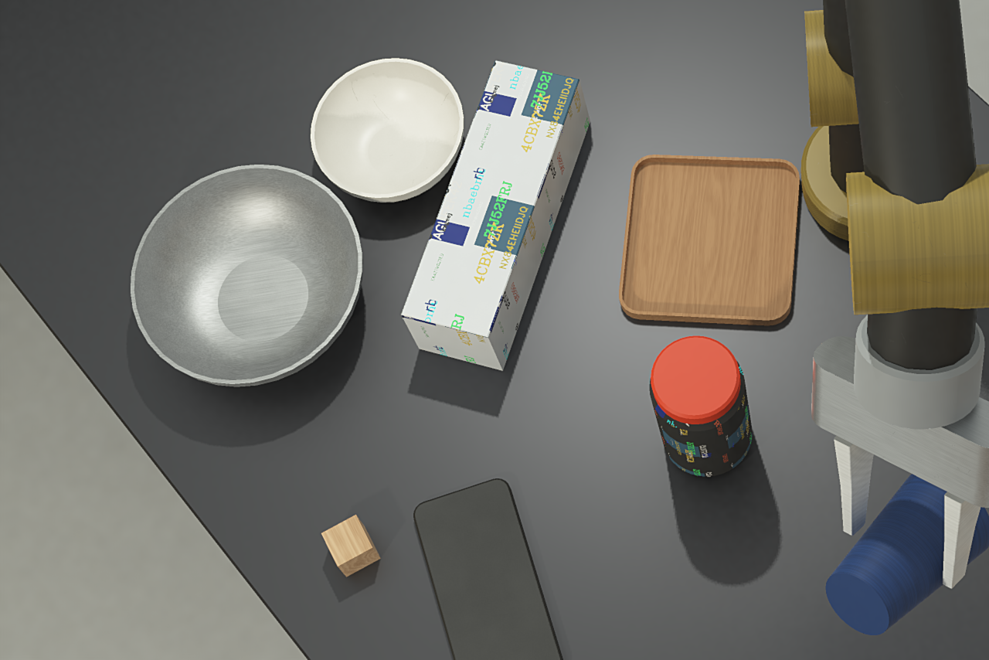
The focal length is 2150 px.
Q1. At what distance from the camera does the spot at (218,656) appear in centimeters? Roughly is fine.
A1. 239

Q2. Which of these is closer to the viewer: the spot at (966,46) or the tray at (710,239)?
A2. tray at (710,239)

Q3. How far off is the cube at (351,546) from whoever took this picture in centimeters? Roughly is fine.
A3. 157

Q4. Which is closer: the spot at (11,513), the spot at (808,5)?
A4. spot at (808,5)

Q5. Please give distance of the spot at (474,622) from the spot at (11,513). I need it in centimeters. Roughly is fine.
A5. 109

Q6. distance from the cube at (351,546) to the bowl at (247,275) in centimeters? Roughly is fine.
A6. 25

